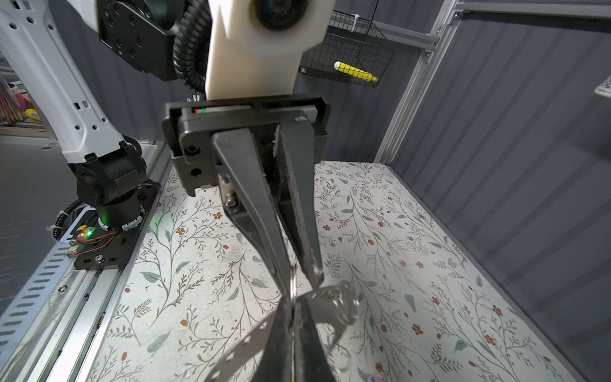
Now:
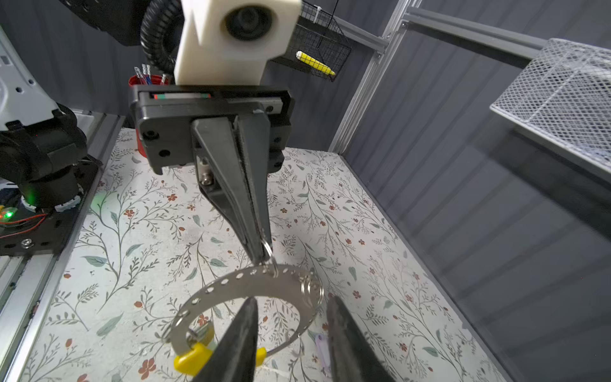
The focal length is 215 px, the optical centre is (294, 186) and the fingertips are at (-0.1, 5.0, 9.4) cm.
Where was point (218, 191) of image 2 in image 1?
[242, 212]
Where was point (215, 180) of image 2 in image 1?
[239, 200]
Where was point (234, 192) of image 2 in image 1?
[258, 212]
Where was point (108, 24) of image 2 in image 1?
[150, 65]
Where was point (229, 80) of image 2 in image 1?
[262, 91]
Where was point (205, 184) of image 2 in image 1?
[229, 206]
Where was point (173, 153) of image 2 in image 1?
[205, 172]
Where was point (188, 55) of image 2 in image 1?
[218, 62]
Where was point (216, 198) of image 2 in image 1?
[241, 220]
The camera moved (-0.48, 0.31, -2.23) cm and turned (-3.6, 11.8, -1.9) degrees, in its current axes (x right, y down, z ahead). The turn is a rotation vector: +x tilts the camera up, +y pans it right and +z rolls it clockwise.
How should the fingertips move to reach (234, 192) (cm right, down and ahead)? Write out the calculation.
Same point in image 1: (258, 212)
Lens distortion: small
With the camera's turn undone = (258, 212) rotated by (3.6, -11.8, 1.9) degrees = (210, 197)
Parallax in x = 210 − 234 = -24 px
Pixels from centre = 210 − 294 = -84 px
Depth = (focal length × move right − pixels from centre × move ahead) ÷ parallax = (215 × (-0.48) − (-84) × (-2.23)) ÷ (-24) = (-103.2 − 187.32) ÷ (-24) = -290.52 ÷ (-24) = 12.1 cm
Right of the camera = (x − centre x) × depth ÷ focal length = (234 − 294) × 12.1 ÷ 215 = -3.4 cm
Down from the camera = (y − centre y) × depth ÷ focal length = (192 − 186) × 12.1 ÷ 215 = 0.3 cm
From the fingertips = (right, down, depth) − fingertips = (-3.4, 0.3, 12.1) − (-0.1, 5.0, 9.4) = (-3.3, -4.7, 2.7) cm
Would the fingertips close on that exact spot? no
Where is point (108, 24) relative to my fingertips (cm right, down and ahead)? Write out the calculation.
Same point in image 1: (150, 65)
Lens distortion: small
With the camera's turn undone = (150, 65) rotated by (3.6, -11.8, 1.9) degrees = (71, 14)
Parallax in x = 71 − 108 = -37 px
Pixels from centre = 71 − 294 = -223 px
Depth = (focal length × move right − pixels from centre × move ahead) ÷ parallax = (215 × (-0.48) − (-223) × (-2.23)) ÷ (-37) = (-103.2 − 497.29) ÷ (-37) = -600.49 ÷ (-37) = 16.2 cm
Right of the camera ≈ -14.1 cm
Down from the camera ≈ -11.5 cm
From the fingertips = (right, down, depth) − fingertips = (-14.1, -11.5, 16.2) − (-0.1, 5.0, 9.4) = (-14.0, -16.5, 6.8) cm
Would the fingertips close on that exact spot? no
